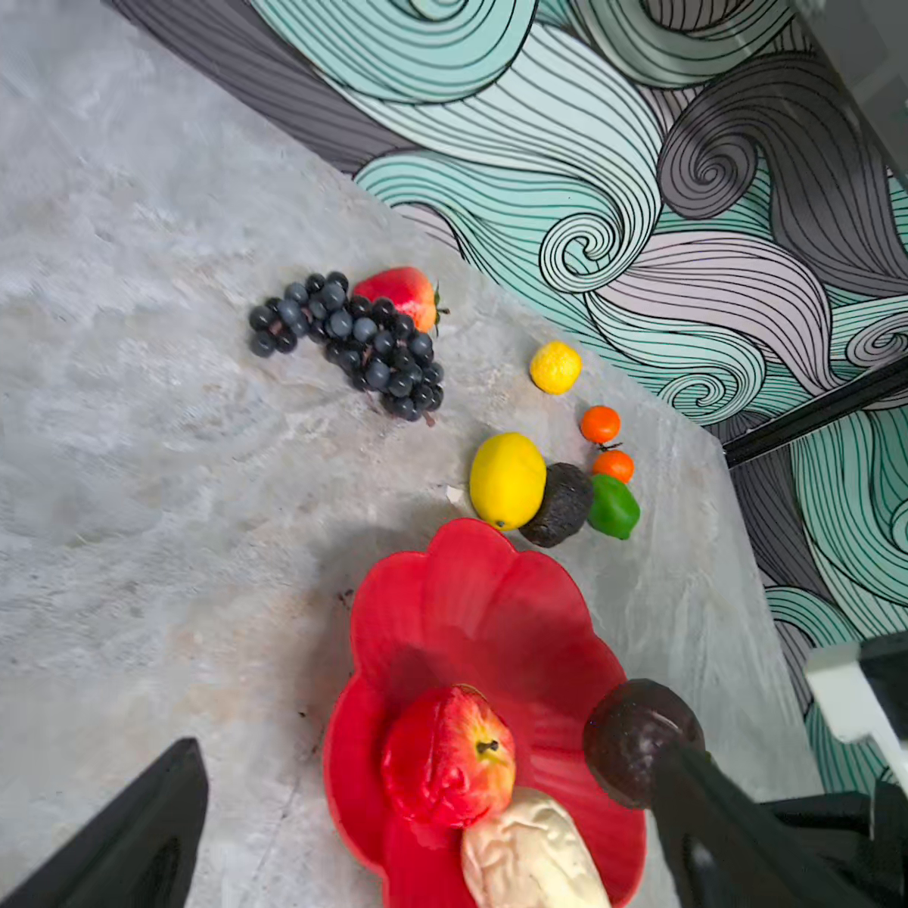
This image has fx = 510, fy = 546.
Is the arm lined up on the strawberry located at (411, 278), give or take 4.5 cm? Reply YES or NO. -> YES
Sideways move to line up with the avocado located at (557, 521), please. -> About 11.9 cm to the right, I think.
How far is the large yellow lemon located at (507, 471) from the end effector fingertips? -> 33.2 cm, roughly.
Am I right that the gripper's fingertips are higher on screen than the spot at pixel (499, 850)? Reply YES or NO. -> YES.
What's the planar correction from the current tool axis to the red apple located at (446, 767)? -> About 1.2 cm to the right and 16.1 cm down.
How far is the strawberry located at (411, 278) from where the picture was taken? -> The strawberry located at (411, 278) sits about 45.2 cm away.
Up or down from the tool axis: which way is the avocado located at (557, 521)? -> To aim directly at the avocado located at (557, 521), the end effector must shift, in its own frame, down.
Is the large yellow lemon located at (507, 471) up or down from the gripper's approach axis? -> For pointing at the large yellow lemon located at (507, 471), the required vertical shift in the gripper's own frame is down.
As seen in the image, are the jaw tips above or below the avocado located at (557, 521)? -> In the image, the jaw tips are below the avocado located at (557, 521).
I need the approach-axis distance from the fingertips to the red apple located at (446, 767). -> 11.0 cm from the fingertips.
